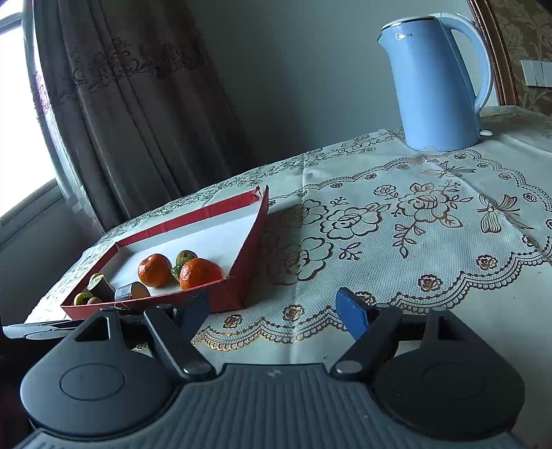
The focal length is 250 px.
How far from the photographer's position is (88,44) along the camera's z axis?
0.61m

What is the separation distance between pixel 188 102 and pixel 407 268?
1.22m

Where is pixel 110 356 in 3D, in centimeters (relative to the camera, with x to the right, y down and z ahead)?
(-4.4, 3.4, 5.3)

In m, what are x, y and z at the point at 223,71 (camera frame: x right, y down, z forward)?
(-0.255, -0.806, 1.126)

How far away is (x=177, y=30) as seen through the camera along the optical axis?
968mm

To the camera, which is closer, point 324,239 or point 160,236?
point 324,239

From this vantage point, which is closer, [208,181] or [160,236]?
[160,236]

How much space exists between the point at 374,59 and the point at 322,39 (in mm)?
228

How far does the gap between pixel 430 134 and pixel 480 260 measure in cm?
27.9

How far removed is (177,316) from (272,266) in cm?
15.1

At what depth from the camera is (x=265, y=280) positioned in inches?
9.16

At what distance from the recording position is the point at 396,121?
0.86 m

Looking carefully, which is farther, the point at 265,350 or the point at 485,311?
the point at 265,350

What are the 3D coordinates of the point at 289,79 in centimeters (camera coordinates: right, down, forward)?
(7.2, -65.4, 99.4)

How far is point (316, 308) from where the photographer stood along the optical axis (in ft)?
0.59

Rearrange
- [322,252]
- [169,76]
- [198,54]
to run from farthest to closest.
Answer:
[198,54]
[169,76]
[322,252]

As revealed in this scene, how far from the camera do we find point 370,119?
0.92 meters

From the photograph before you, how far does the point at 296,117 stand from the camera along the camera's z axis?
3.571 feet

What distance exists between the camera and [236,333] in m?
0.19

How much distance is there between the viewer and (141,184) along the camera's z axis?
87.7 cm

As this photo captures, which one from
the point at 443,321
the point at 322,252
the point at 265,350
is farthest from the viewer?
the point at 322,252

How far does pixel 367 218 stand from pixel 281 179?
0.25 metres

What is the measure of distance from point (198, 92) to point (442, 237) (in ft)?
4.15
